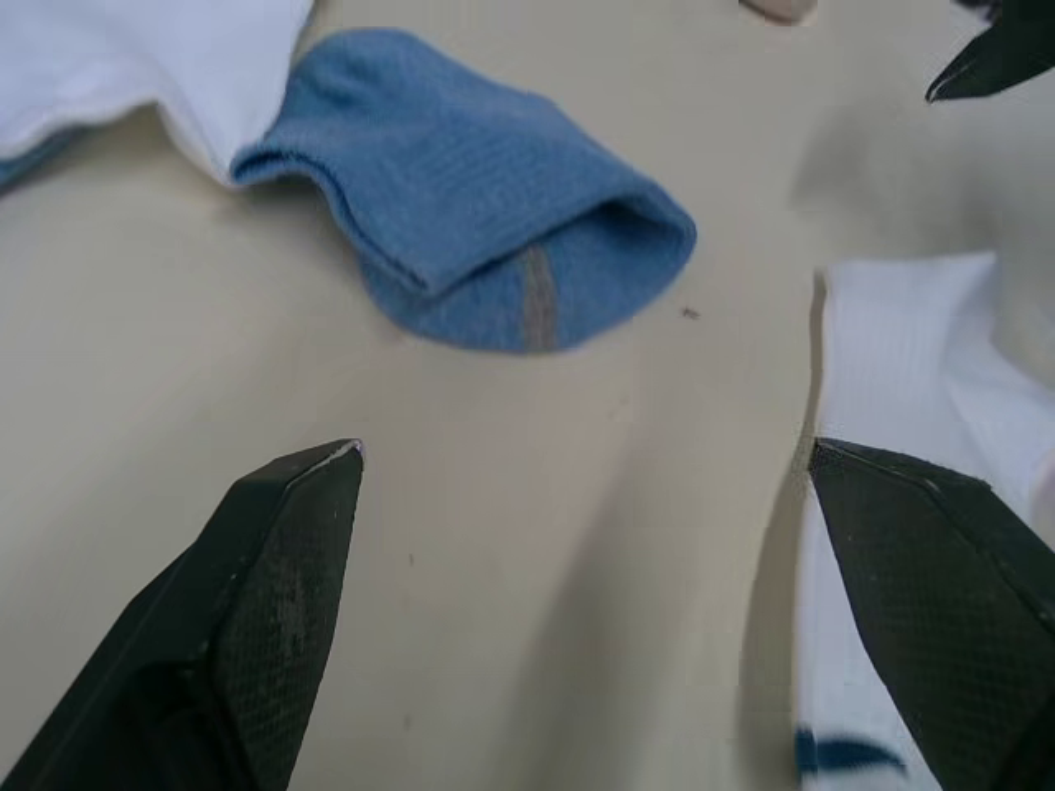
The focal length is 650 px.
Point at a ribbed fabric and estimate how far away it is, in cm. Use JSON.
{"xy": [455, 177], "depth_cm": 17.7}
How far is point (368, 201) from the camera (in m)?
0.160
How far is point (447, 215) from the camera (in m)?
0.167
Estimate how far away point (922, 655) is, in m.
0.073
